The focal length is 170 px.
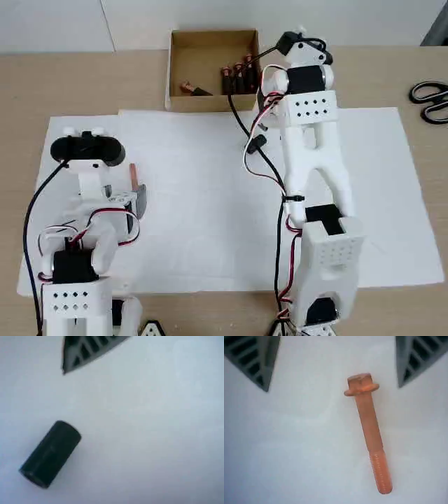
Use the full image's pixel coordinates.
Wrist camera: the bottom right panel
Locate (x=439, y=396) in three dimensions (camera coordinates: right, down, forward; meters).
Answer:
(0.139, -0.031, 0.229)

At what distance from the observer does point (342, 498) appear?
0.203 metres

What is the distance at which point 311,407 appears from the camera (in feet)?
0.722

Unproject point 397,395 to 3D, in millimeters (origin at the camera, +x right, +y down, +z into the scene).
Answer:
(81, -32, 227)

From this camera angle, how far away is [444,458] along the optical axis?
21.6 centimetres

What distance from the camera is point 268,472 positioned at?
0.664ft

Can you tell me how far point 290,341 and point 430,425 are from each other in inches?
8.50

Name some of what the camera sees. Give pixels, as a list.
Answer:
- loose bolt (368, 427)

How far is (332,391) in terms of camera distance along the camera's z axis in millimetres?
224

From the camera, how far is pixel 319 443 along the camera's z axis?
0.698 feet

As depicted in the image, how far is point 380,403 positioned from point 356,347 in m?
0.084

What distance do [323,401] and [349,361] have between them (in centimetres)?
6.7

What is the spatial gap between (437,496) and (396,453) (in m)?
0.069

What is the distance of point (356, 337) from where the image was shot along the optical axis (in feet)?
0.773

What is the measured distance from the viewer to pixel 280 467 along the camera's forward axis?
20.4 centimetres
